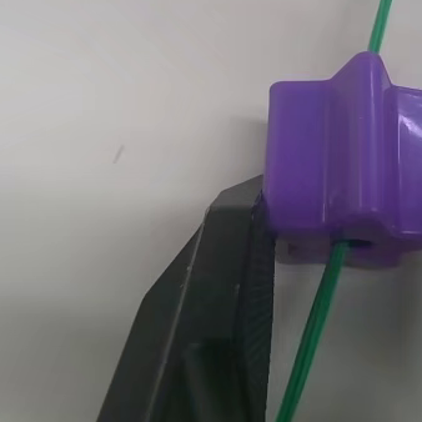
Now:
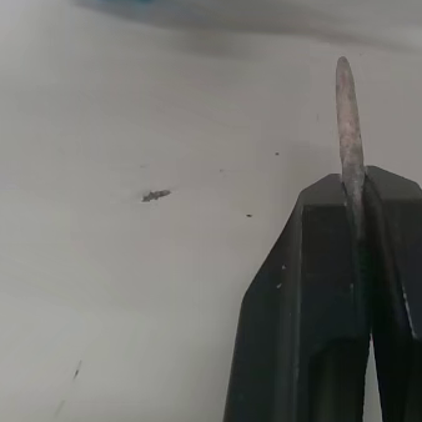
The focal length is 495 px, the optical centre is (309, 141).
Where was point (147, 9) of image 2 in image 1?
out of view
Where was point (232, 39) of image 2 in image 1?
out of view
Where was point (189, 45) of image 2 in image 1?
out of view
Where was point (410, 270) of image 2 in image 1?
on the gripper
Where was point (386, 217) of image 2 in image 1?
on the gripper
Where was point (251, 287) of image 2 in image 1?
on the gripper
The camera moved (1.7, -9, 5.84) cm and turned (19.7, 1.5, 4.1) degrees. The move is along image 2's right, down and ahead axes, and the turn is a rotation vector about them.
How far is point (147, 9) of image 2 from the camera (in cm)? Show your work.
In image 1: out of view, so can't triangulate
Depth ≈ 18.3 cm
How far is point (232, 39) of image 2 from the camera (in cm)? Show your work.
In image 1: out of view, so can't triangulate
Depth ≈ 17.4 cm
